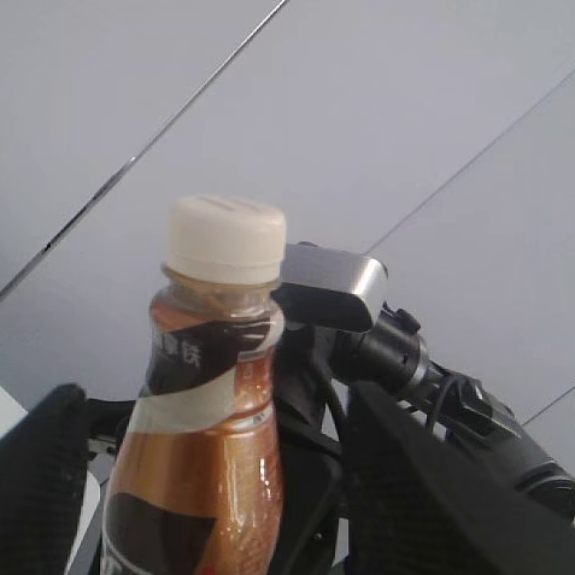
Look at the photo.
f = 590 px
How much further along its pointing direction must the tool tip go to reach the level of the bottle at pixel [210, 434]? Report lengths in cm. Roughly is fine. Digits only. 2
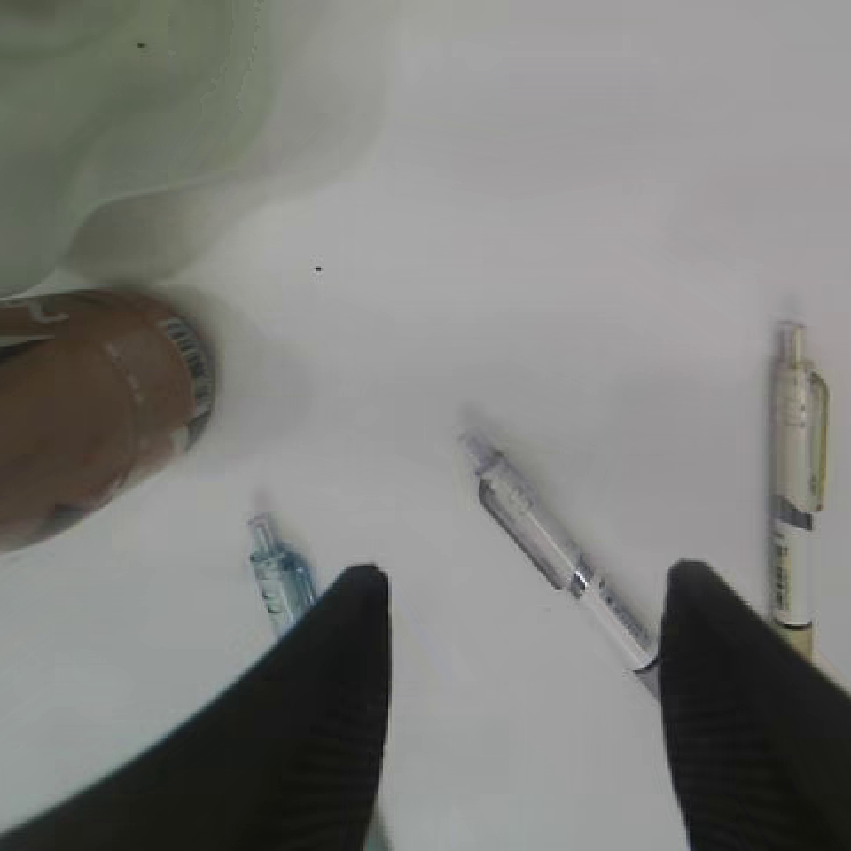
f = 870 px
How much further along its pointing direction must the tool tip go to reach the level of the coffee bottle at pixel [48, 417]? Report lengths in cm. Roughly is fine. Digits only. 7
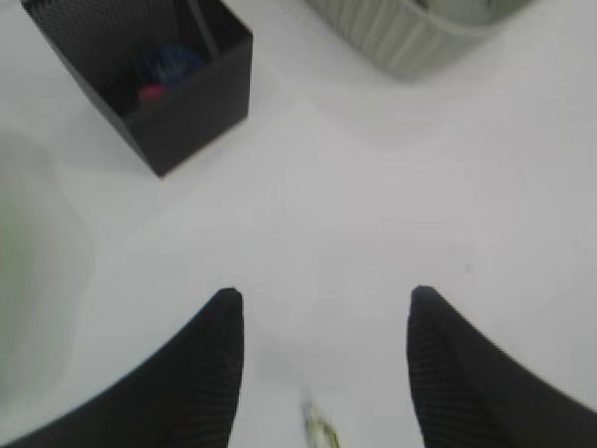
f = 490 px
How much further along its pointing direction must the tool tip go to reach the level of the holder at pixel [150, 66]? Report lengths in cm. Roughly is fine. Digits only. 19
